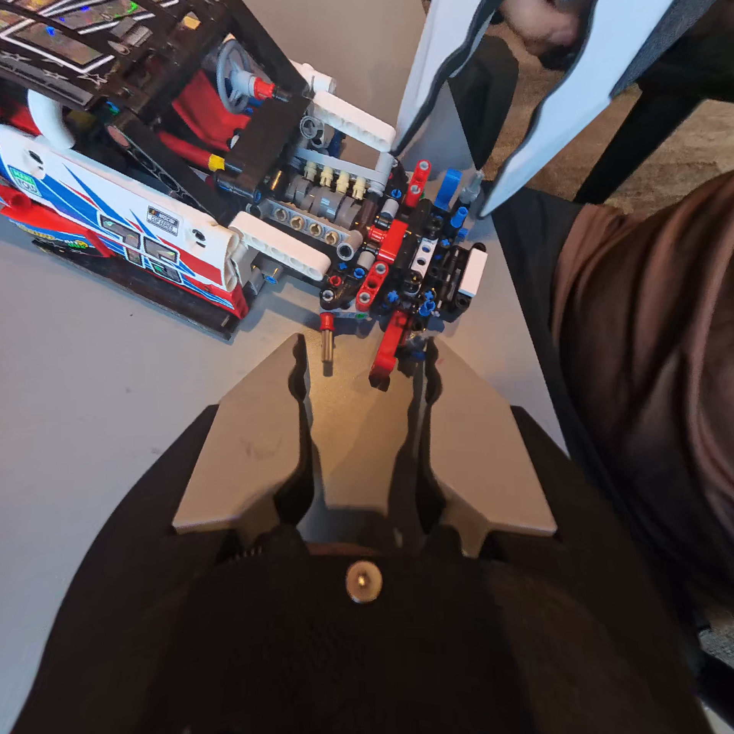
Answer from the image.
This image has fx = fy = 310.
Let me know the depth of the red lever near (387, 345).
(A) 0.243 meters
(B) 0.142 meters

(B)

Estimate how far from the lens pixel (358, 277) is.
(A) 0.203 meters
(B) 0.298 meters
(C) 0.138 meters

(C)

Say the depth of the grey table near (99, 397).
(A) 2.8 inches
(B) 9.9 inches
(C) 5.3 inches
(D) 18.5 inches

(C)

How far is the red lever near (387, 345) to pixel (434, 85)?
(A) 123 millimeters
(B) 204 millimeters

(A)

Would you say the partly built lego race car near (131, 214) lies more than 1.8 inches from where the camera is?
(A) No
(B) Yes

(B)

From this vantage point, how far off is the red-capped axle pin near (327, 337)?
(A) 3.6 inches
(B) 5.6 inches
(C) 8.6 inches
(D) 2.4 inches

(B)

